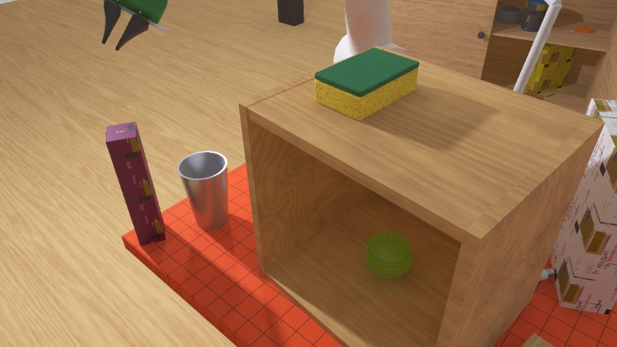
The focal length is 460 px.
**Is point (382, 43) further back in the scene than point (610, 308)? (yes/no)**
Yes

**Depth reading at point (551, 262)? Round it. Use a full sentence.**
Point (551, 262) is at a depth of 0.65m.

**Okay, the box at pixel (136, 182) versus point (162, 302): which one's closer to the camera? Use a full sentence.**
The nearer to the camera, of the box at pixel (136, 182) and point (162, 302), is the box at pixel (136, 182).

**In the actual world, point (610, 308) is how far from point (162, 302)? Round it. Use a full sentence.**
The segment joining point (610, 308) and point (162, 302) has a length of 1.23m.

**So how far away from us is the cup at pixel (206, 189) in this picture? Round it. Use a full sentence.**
The distance between the lens and the cup at pixel (206, 189) is 0.67m.

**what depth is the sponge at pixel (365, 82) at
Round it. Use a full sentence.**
The range from the camera to the sponge at pixel (365, 82) is 0.45m.

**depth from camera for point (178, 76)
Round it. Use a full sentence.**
The image puts point (178, 76) at a depth of 2.80m.

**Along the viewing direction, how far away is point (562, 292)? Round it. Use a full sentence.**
Measured from the camera, point (562, 292) is 0.59m away.

